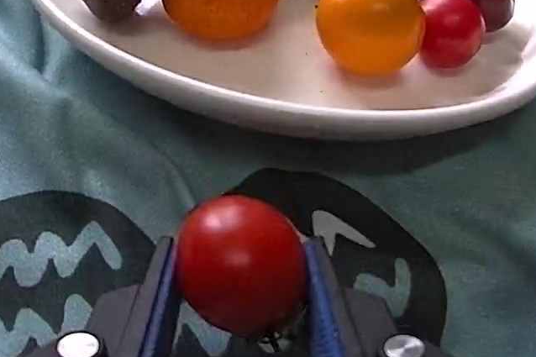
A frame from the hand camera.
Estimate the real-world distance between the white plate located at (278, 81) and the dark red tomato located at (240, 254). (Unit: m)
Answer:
The estimated distance from the dark red tomato located at (240, 254) to the white plate located at (278, 81) is 0.093 meters.
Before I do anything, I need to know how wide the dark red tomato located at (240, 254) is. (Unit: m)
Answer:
The dark red tomato located at (240, 254) is approximately 0.027 meters in width.
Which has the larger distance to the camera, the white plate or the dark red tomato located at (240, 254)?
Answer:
Comparing the dark red tomato located at (240, 254) and the white plate, the more distant object is the white plate.
